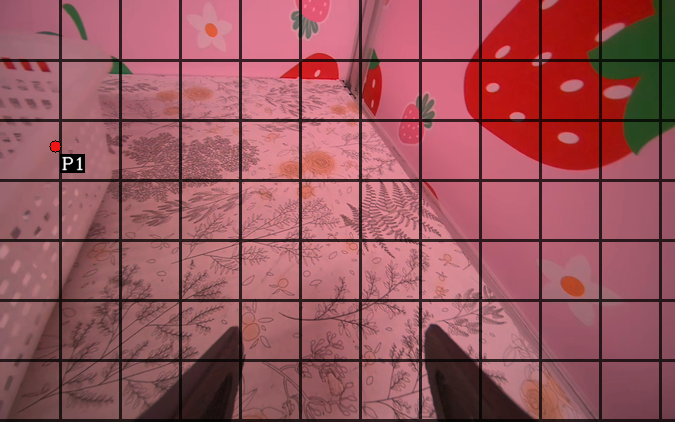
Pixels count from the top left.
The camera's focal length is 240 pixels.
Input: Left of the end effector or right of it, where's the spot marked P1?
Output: Left
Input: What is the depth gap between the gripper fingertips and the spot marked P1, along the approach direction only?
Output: 3.0 inches
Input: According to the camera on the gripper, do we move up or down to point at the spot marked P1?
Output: Up
